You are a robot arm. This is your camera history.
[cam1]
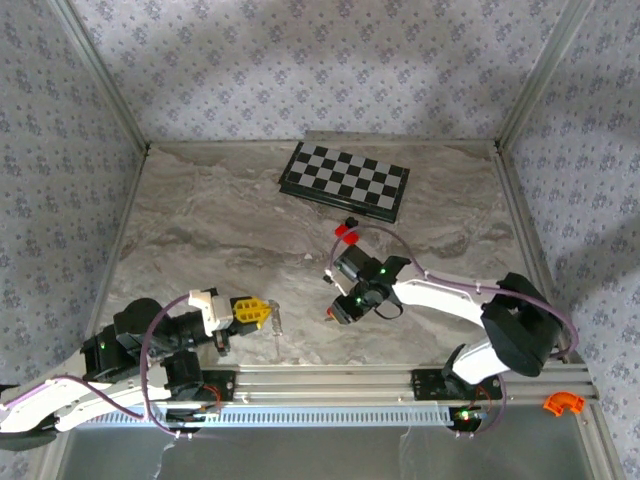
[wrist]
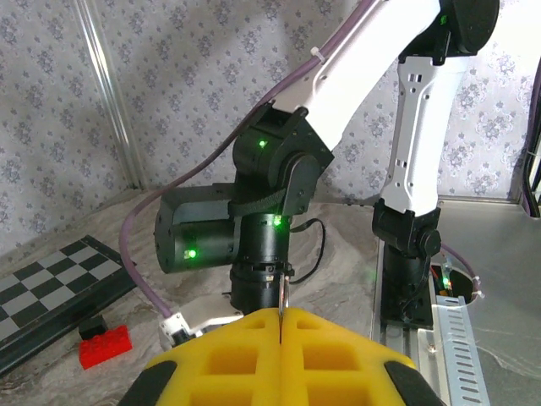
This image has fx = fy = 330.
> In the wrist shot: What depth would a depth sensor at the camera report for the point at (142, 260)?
64.9 cm
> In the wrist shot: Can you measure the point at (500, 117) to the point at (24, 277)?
94.8 cm
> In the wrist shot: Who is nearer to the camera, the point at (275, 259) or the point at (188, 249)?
the point at (188, 249)
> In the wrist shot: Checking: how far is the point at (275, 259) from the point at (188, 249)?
8.2 cm
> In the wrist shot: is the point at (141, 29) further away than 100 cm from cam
nope
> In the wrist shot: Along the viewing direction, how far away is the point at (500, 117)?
67.0 cm
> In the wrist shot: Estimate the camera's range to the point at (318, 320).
8.1 cm
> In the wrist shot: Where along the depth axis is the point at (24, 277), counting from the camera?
56.6 cm
